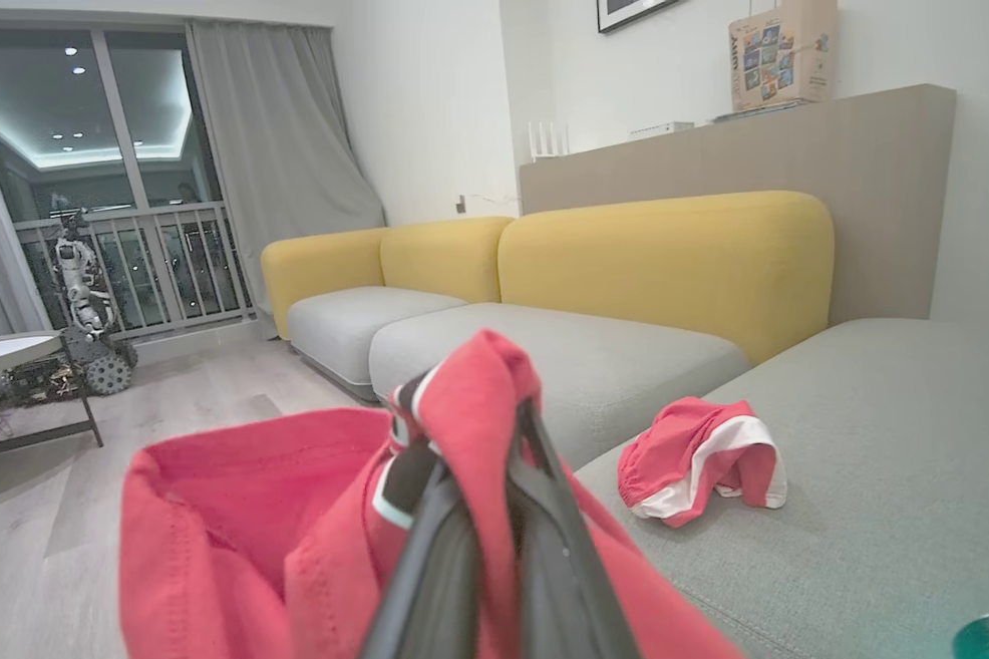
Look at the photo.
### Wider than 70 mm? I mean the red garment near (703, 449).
Yes.

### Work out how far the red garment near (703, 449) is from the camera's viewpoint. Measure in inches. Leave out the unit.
20.9

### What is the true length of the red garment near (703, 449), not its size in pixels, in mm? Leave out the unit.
168

